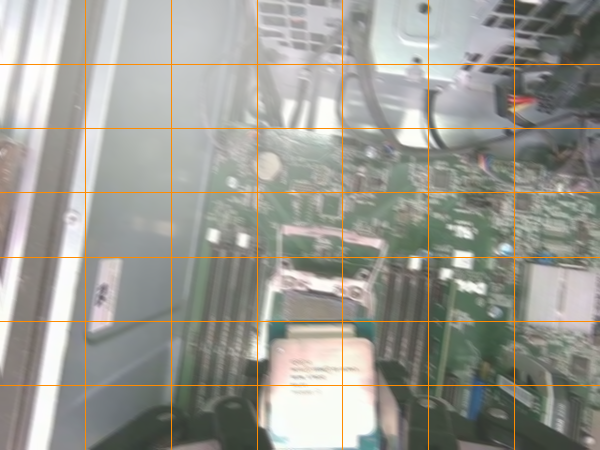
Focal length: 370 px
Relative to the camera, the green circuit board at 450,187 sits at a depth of 26.1 cm.
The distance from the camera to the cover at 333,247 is 26.2 cm.
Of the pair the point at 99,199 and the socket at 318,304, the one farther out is the socket at 318,304.
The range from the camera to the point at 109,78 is 12.1 cm.
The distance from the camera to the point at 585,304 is 24.4 cm.
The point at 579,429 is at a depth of 23.8 cm.
